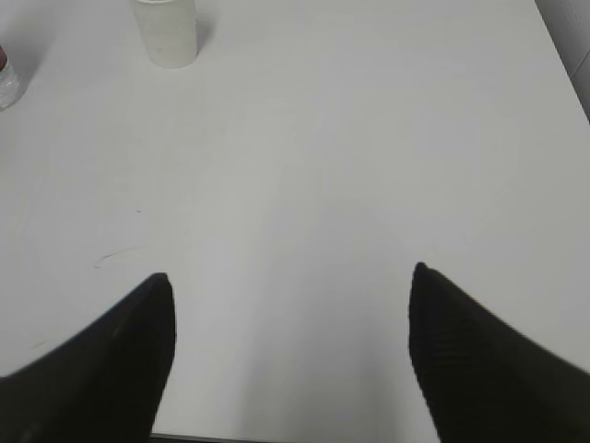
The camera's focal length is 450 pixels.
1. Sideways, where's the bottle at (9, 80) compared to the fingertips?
Something like 267 millimetres left.
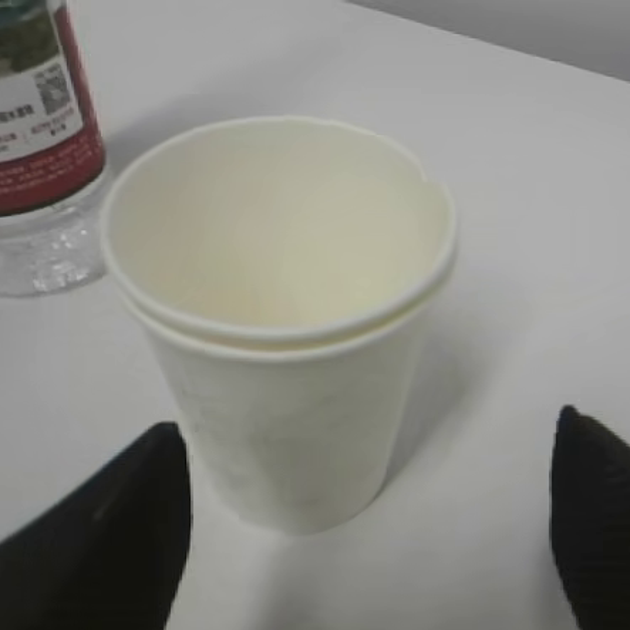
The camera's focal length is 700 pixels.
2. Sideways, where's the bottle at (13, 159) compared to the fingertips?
Something like 102 millimetres left.
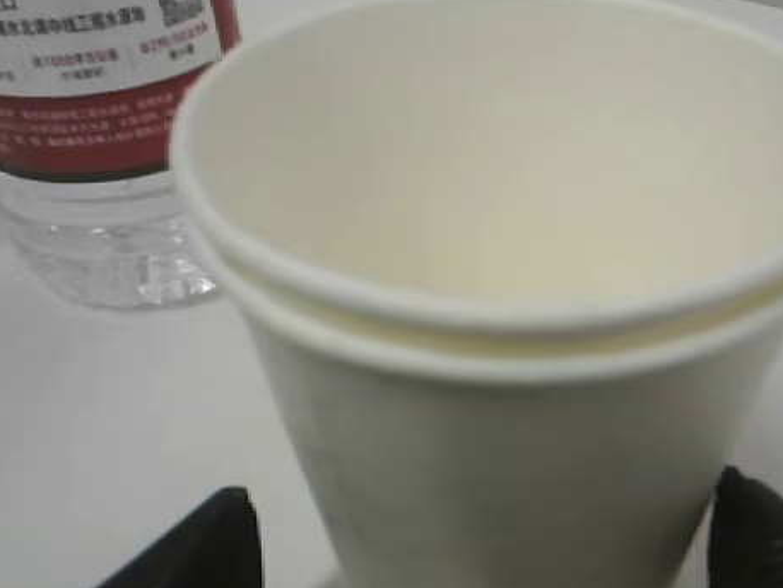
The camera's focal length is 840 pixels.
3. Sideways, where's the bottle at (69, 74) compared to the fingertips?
Something like 77 millimetres left.
